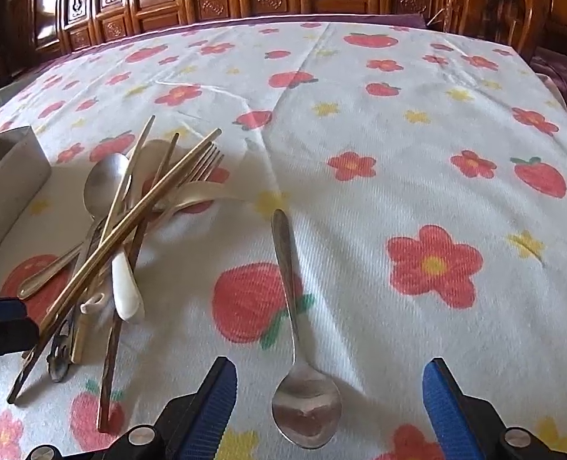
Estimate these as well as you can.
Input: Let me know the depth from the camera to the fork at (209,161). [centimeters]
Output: Approx. 26.2 cm
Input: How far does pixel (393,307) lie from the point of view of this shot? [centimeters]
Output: Approx. 17.2 cm
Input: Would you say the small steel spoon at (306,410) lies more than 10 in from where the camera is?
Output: No
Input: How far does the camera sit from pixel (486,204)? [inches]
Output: Approx. 8.5 in
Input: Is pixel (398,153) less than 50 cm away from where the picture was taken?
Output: Yes
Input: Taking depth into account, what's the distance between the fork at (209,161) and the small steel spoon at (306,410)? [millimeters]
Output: Approx. 189 mm
